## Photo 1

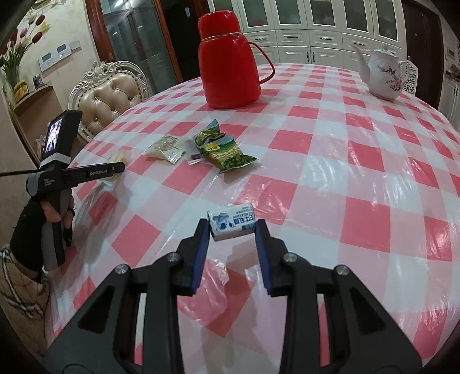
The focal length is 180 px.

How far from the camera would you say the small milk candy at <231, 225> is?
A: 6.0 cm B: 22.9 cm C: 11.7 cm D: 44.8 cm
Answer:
C
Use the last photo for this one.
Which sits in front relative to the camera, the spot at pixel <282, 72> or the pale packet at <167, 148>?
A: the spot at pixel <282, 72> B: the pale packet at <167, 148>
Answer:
B
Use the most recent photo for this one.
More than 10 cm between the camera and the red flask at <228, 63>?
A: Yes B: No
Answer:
A
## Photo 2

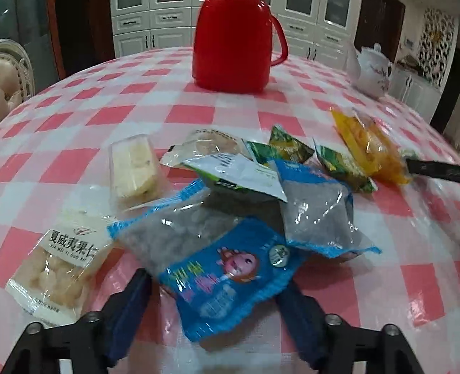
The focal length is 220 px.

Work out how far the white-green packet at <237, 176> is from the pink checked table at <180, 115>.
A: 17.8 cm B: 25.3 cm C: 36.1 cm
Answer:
A
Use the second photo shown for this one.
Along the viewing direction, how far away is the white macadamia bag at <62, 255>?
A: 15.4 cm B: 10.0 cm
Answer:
B
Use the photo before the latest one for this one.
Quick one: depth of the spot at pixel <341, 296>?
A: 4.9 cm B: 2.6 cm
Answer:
A
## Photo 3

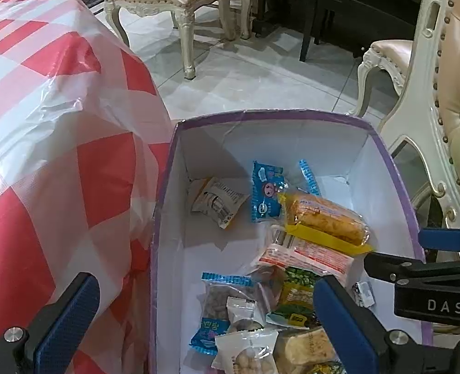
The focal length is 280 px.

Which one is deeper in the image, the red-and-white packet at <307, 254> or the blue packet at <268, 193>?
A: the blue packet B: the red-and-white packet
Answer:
A
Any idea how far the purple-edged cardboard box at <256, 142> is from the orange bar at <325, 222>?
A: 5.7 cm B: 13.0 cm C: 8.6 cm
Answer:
B
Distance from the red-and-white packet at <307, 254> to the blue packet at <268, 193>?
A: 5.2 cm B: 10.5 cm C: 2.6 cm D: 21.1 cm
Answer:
B
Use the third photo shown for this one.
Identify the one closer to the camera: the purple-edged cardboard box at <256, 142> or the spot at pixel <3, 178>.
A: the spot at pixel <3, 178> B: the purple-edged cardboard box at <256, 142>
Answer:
A
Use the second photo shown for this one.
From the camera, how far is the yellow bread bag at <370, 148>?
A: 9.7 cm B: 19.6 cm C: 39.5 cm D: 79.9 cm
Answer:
B
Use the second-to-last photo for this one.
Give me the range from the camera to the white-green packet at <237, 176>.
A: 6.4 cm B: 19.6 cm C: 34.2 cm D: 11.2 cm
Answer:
D
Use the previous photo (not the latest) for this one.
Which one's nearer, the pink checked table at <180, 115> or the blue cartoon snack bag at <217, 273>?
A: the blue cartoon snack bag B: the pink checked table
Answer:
A
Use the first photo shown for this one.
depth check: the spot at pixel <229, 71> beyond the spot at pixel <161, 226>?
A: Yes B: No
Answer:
A
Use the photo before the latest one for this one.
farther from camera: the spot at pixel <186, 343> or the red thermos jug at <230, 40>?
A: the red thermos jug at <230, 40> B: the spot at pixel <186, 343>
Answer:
A
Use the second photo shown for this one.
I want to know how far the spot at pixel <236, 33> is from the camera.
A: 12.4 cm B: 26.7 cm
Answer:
B
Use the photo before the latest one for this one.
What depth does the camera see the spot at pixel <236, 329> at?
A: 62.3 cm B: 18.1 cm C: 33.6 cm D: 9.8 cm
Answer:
D
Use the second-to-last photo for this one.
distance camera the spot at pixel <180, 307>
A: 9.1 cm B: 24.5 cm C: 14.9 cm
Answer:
A
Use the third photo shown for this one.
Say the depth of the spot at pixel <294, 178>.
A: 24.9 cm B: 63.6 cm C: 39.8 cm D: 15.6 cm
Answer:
C
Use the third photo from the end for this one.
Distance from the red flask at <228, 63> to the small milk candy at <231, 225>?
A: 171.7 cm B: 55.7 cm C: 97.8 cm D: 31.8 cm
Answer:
D
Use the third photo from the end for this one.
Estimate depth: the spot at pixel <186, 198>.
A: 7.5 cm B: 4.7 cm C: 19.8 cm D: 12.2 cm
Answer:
C
